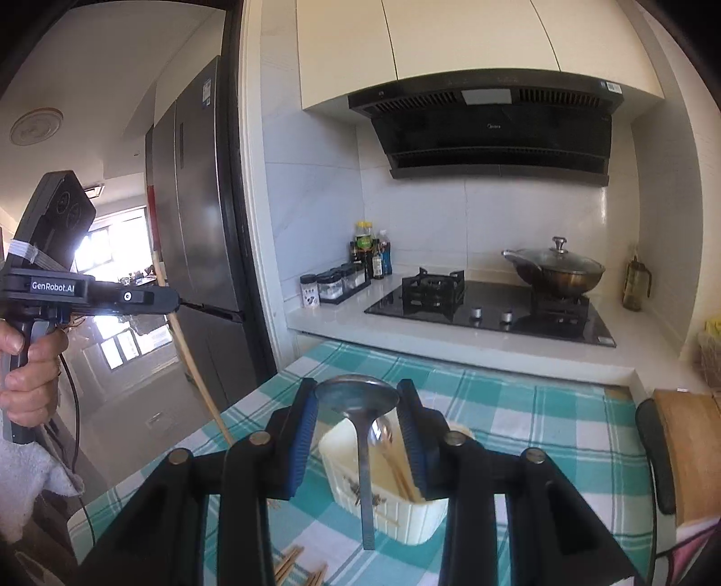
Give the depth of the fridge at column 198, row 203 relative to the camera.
Its depth is about 90.7 cm.

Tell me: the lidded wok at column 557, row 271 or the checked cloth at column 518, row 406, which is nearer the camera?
The closer one is the checked cloth.

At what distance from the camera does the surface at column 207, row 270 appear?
101.7 cm from the camera.

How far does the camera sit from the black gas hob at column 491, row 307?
It's roughly 78.1 cm from the lens.

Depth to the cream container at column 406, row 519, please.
Looks like 22.8 cm.

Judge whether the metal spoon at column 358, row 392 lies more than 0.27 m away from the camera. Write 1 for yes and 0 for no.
0

